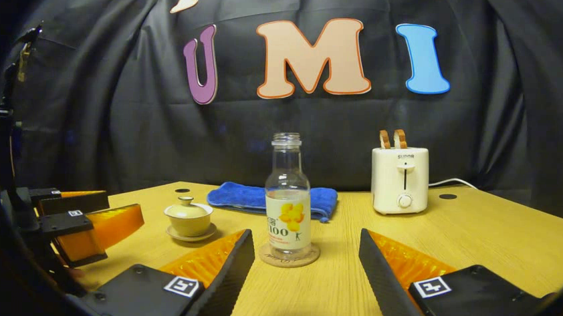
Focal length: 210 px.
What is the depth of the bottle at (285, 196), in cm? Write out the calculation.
Real span ≈ 6.1 cm
Edges: (266, 197), (309, 195)
Span in pixels = √((309 − 266)² + (197 − 195)²) = 43 px
Depth = focal length × real span ÷ span in pixels = 210 × 6.1 ÷ 43 = 29.8 cm
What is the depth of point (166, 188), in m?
0.731
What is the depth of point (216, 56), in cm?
75.7
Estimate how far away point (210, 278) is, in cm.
7.8
